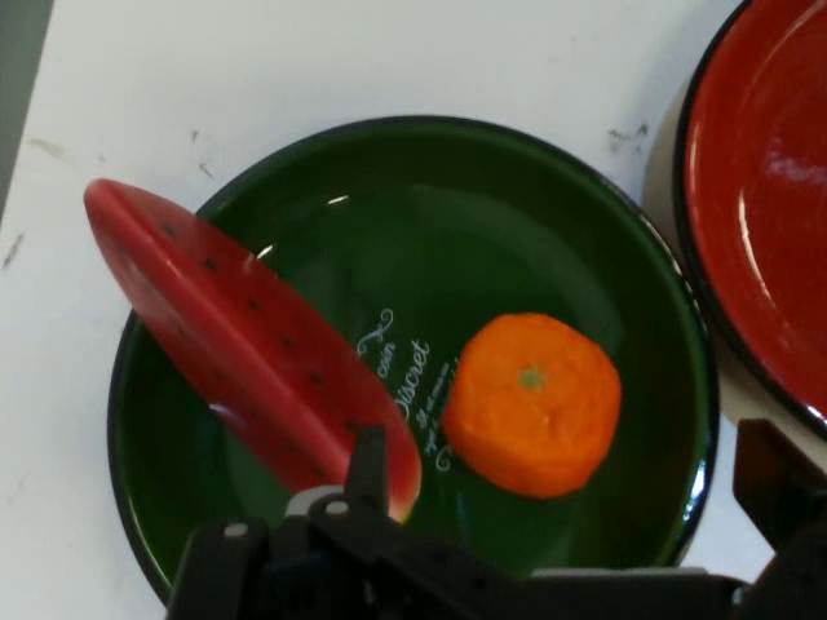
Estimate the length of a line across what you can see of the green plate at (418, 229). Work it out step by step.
Physical span: about 11.4 cm
Opposite edges: (405, 403), (657, 236)
Span in the image = sqrt((657 - 405)^2 + (403 - 236)^2) = 302 px
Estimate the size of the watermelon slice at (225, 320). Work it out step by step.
Physical span: about 14.9 cm
Opposite edges: (93, 184), (408, 509)
Span in the image = sqrt((408 - 93)^2 + (509 - 184)^2) = 453 px
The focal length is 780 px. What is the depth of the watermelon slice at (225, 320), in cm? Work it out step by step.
Distance from the camera = focal length * physical span / span in the image = 780 * 14.9 / 453 = 25.7 cm
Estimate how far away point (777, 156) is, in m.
0.310
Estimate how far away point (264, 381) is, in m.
0.240
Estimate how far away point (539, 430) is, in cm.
25.3
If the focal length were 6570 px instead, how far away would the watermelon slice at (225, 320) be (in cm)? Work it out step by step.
Distance from the camera = focal length * physical span / span in the image = 6570 * 14.9 / 453 = 216.1 cm
